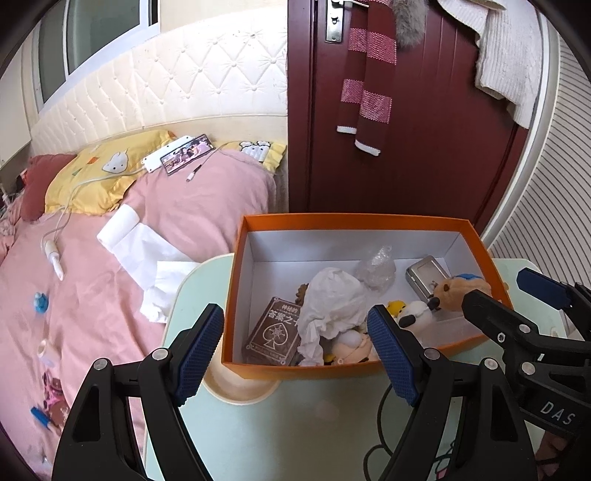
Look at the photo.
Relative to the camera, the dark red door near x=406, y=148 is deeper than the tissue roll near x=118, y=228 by 20.5 cm.
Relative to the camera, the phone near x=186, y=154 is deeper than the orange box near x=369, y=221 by 36.1 cm.
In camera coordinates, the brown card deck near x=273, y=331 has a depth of 16.8 cm.
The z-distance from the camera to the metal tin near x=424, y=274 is 20.7 cm.
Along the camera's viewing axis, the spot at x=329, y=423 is 13.8 cm out.
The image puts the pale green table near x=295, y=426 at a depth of 13.7 cm.
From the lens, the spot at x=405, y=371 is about 6.6 cm away.
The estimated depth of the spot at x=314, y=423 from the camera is 13.8 cm.
